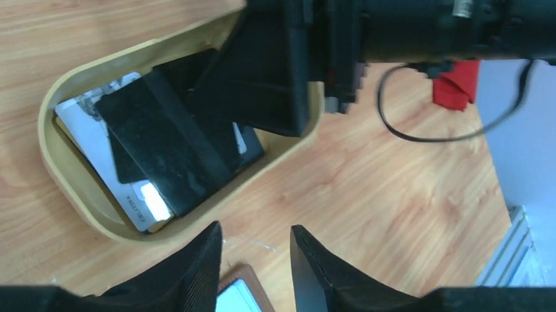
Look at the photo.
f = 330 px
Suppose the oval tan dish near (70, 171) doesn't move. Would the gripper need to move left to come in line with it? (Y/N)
Y
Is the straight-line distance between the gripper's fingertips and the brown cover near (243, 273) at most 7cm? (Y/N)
N
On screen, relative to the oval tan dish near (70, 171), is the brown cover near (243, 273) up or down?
down
